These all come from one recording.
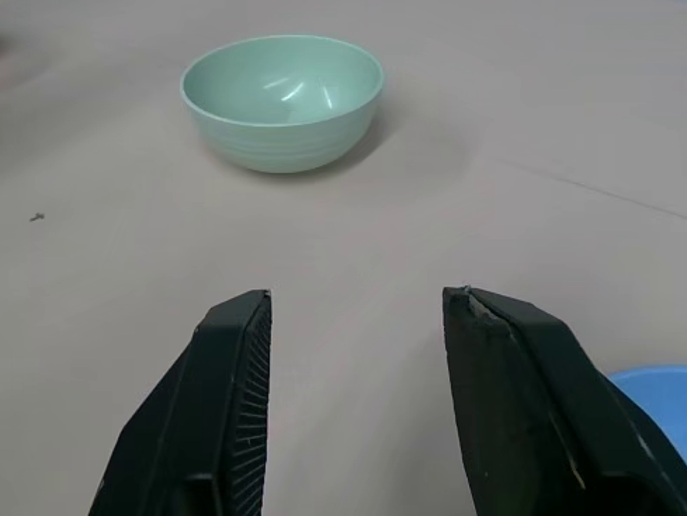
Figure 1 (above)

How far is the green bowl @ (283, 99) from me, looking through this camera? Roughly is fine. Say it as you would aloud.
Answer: Four hundred six millimetres.
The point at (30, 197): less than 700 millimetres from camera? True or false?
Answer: True.
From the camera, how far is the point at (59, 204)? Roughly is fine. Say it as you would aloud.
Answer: Three hundred thirty-nine millimetres.
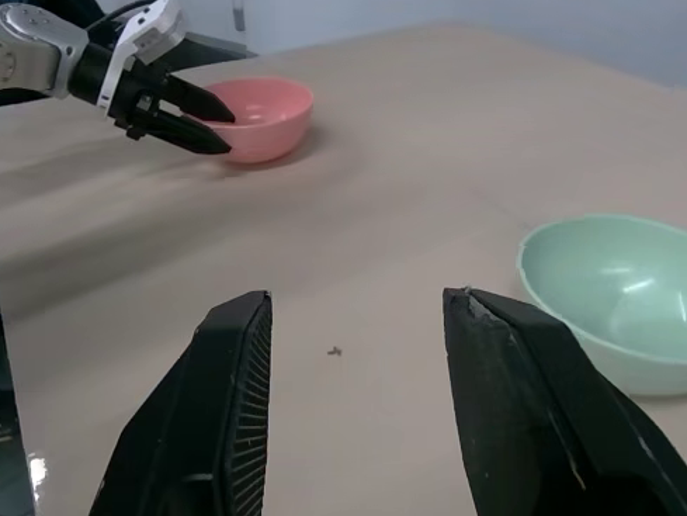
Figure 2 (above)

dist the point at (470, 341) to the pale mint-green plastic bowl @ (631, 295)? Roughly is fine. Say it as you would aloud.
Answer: Three hundred thirty-three millimetres.
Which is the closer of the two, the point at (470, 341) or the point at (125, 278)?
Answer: The point at (470, 341).
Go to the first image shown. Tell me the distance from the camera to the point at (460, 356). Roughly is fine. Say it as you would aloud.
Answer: Ninety-three millimetres.
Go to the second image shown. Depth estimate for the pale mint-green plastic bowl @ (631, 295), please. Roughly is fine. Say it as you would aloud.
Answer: Three hundred seventy-three millimetres.
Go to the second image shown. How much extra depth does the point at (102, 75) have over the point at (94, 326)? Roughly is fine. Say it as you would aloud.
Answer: Seventy millimetres.
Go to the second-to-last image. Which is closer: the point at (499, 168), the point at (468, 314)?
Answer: The point at (468, 314).
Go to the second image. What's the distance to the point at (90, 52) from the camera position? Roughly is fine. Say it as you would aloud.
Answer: Four hundred twenty-eight millimetres.
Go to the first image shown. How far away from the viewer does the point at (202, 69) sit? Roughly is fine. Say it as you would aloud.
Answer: Three hundred fifty-five millimetres.
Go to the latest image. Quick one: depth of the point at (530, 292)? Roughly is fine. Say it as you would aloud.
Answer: Three hundred one millimetres.
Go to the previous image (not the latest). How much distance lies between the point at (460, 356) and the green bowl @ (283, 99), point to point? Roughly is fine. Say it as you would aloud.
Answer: Three hundred forty-eight millimetres.
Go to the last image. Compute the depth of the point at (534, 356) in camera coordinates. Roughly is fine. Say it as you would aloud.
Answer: Sixty-nine millimetres.
